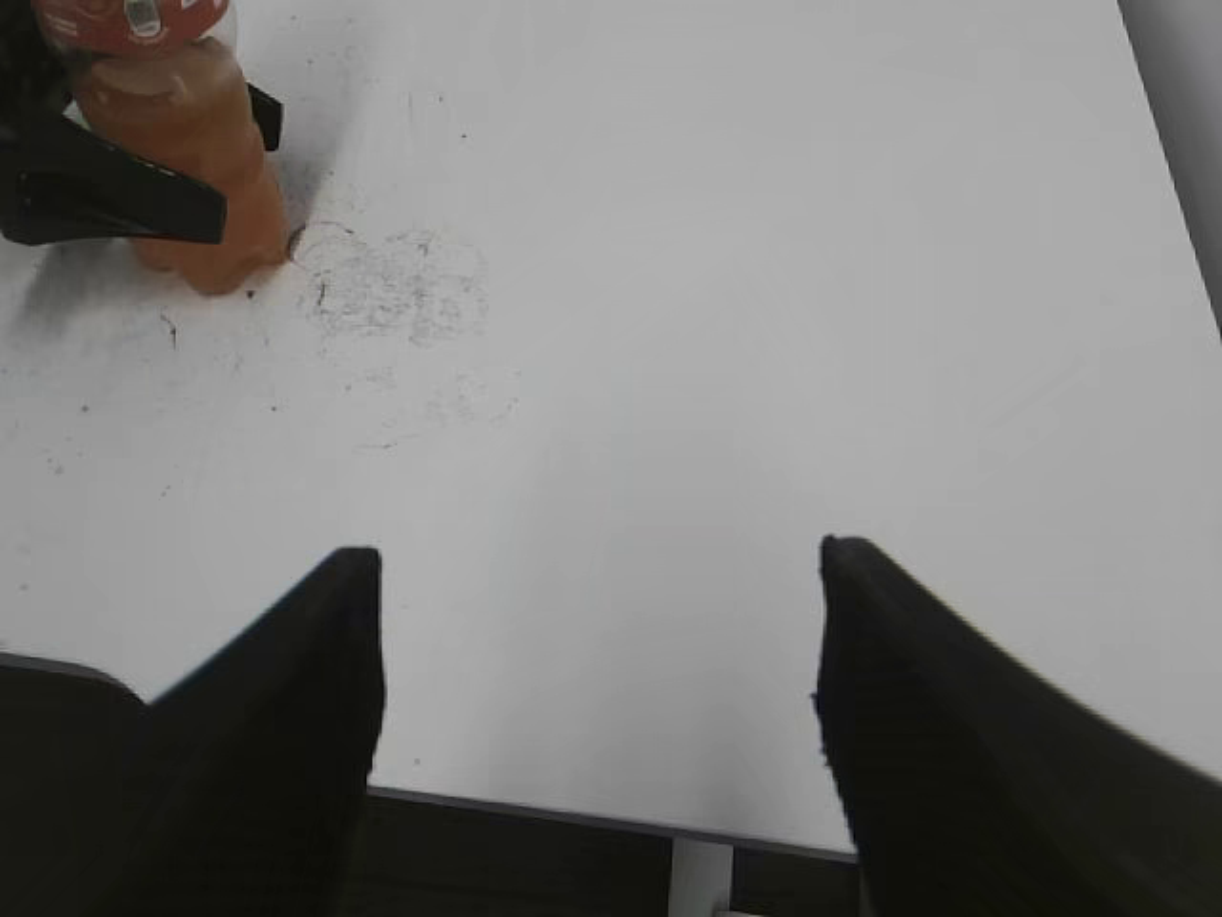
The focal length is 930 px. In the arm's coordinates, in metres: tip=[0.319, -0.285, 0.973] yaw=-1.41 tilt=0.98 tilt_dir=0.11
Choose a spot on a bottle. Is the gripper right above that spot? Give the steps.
Bottle: at (159, 85)
Spot straight below the gripper: (548, 844)
Offset right in the picture ~ -0.130 m
Offset up in the picture ~ 0.208 m
Picture right, in the arm's axes = (cos(yaw), sin(yaw)) = (cos(-1.41), sin(-1.41)) = (0.160, -0.987)
Picture up, in the arm's axes = (-sin(yaw), cos(yaw)) = (0.987, 0.160)
Move = offset right * picture right + offset up * picture up = -0.130 * (0.160, -0.987) + 0.208 * (0.987, 0.160) = (0.184, 0.162) m
New position = tip + move = (0.319, -0.285) + (0.184, 0.162) = (0.503, -0.123) m
Distance to move = sqrt(0.184**2 + 0.162**2) = 0.245 m
Lined up (within 0.02 m)? 0.245 >= 0.02, so no
